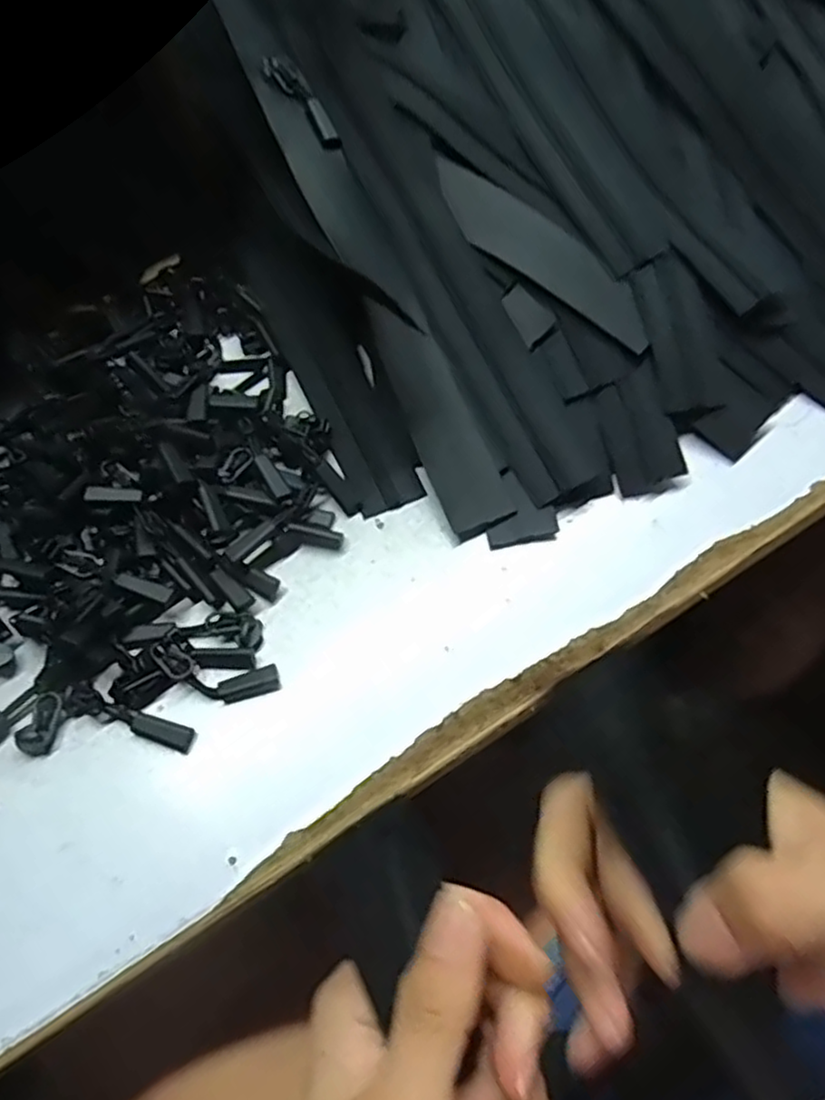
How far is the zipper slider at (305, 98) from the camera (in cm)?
34.3
